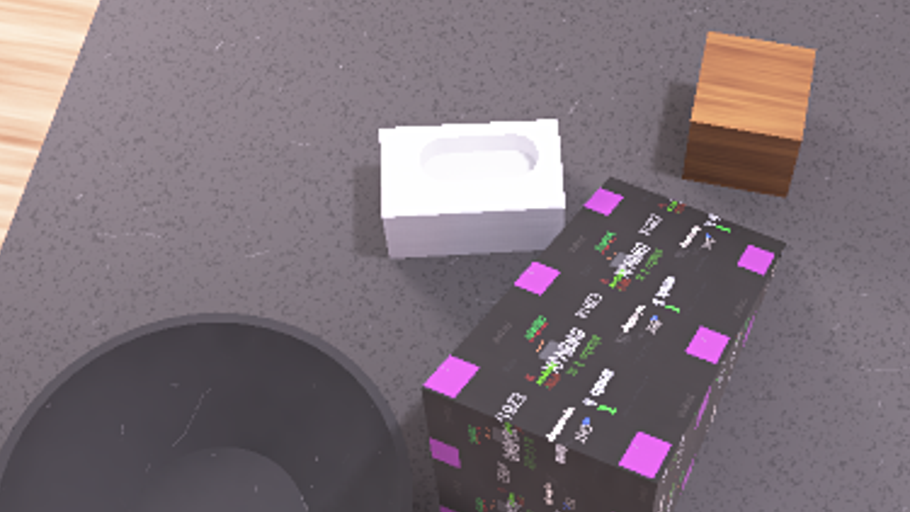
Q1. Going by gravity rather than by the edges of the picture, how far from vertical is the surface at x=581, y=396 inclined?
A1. 54 degrees.

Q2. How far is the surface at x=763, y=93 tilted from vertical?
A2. 90 degrees.

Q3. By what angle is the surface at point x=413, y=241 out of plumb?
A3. 0 degrees.

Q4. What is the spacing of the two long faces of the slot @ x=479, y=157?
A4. 2.0 cm.

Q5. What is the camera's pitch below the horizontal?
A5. 61 degrees.

